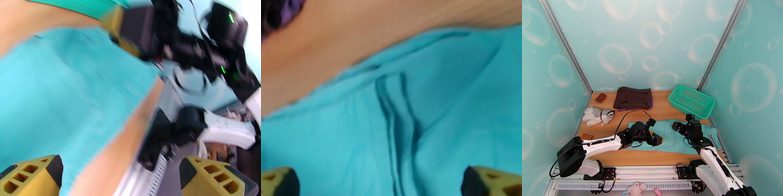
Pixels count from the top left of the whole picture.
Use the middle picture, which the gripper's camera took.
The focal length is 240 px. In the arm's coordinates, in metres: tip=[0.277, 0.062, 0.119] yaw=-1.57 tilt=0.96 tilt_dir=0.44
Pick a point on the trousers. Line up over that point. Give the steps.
Trousers: pixel (465, 112)
Spot straight below the gripper: (449, 163)
Offset right in the picture ≈ 0.015 m
Offset up in the picture ≈ 0.039 m
Picture right, in the arm's axes = (cos(yaw), sin(yaw)) = (cos(-1.57), sin(-1.57)) = (0.001, -1.000)
Picture up, in the arm's axes = (-sin(yaw), cos(yaw)) = (1.000, 0.001)
Move = offset right · picture right + offset up · picture up = 0.015 · (0.001, -1.000) + 0.039 · (1.000, 0.001) = (0.039, -0.015) m
Target = tip + move = (0.277, 0.062) + (0.039, -0.015) = (0.316, 0.047) m
Distance to move = √(0.039² + (-0.015)²) = 0.042 m
Lined up before moving (within 0.02 m)? 0.042 ≥ 0.02, so no
